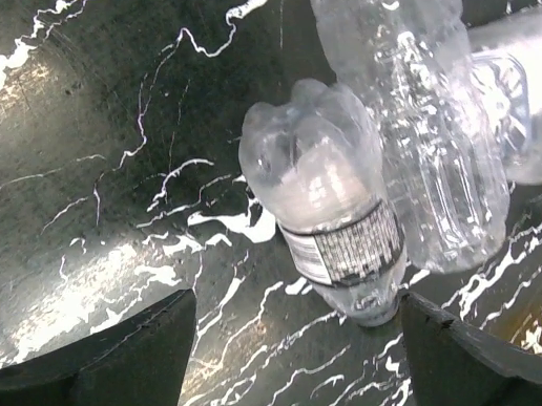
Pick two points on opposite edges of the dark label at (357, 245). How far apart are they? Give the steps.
True span ≈ 5.6 cm
Edges: (295, 263), (402, 233)
Span in pixels = √((402 − 295)² + (263 − 233)²) = 111 px
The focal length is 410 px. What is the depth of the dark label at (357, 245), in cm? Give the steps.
Distance from the camera = focal length × true span / span in pixels = 410 × 5.6 / 111 = 20.7 cm
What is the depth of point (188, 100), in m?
0.195
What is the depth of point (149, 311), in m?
0.121
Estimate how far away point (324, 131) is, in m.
0.161
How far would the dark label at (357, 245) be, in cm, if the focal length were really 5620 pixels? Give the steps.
Distance from the camera = focal length × true span / span in pixels = 5620 × 5.6 / 111 = 283.5 cm
